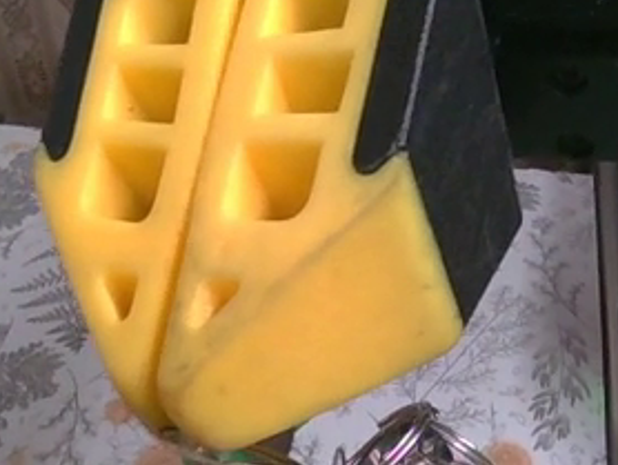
From the viewpoint of this photo, the spot at pixel (396, 12) is 4.0 inches away.
The range from the camera to the spot at pixel (330, 368) is 4.1 inches.
Between the spot at pixel (92, 259) and the spot at pixel (414, 54), the distance is 1.8 inches.
As the crow flies, the spot at pixel (261, 319) to the spot at pixel (281, 12) is 1.6 inches.
The spot at pixel (261, 319) is at a depth of 3.8 inches.
Looking through the camera, the spot at pixel (281, 12) is about 4.3 inches away.
From the viewpoint of this photo, the spot at pixel (414, 54) is 3.8 inches away.
The vector from the spot at pixel (396, 12) to the spot at pixel (330, 368) has a length of 1.7 inches.
